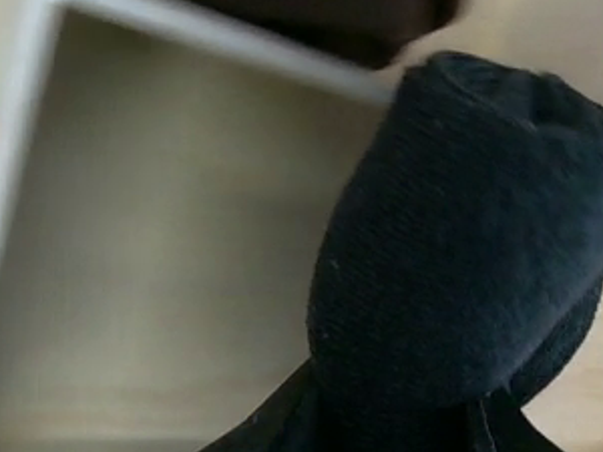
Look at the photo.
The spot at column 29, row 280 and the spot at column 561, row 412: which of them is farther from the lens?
the spot at column 561, row 412
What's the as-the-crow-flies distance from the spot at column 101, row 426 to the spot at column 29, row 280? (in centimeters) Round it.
approx. 4 centimeters
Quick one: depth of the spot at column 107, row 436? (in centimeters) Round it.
approx. 18 centimeters
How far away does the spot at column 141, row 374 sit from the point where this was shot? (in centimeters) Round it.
approx. 17 centimeters
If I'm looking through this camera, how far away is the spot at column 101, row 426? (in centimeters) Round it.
approx. 17 centimeters
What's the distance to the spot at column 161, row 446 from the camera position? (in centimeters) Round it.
approx. 18 centimeters
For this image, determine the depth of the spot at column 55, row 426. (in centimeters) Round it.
approx. 17 centimeters
